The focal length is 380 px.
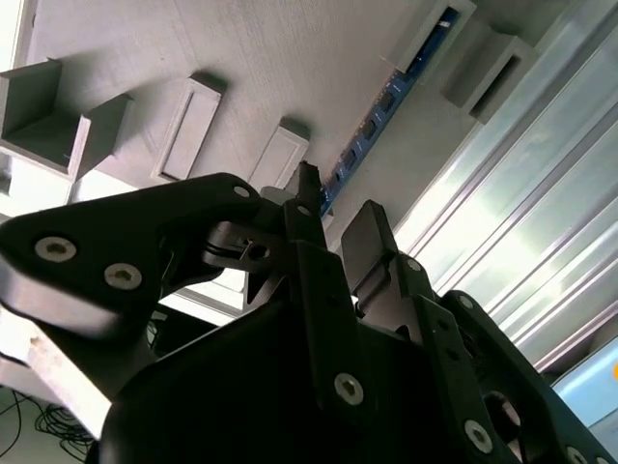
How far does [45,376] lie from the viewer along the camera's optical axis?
0.068 meters

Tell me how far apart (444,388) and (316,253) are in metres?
0.043

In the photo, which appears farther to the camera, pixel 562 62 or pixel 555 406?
pixel 562 62

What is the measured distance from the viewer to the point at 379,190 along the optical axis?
0.216 m

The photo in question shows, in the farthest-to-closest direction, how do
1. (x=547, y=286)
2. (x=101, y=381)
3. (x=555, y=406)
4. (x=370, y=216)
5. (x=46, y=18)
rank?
(x=547, y=286) → (x=46, y=18) → (x=370, y=216) → (x=555, y=406) → (x=101, y=381)

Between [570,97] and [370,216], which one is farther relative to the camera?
[570,97]

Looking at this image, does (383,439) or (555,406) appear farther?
(555,406)

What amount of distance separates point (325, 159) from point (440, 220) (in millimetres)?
84

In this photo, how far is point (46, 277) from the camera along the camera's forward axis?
63mm

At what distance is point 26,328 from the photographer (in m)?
0.067

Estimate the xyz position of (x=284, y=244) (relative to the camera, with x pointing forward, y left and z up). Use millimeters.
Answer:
(109, 7, -4)

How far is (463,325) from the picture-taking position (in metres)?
0.113

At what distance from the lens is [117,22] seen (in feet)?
0.560

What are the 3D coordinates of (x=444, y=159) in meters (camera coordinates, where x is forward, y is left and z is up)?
(0.207, -0.074, 0.038)

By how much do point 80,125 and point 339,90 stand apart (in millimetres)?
116

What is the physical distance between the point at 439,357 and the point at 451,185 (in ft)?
0.521

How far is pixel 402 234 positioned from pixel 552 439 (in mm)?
165

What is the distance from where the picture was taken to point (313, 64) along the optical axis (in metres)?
0.181

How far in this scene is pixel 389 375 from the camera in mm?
80

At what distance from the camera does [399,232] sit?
0.785ft

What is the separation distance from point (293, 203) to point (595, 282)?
0.250 meters

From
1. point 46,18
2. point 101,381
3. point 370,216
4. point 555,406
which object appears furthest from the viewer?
point 46,18

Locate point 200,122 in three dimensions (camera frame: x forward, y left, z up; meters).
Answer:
(0.184, 0.052, 0.051)
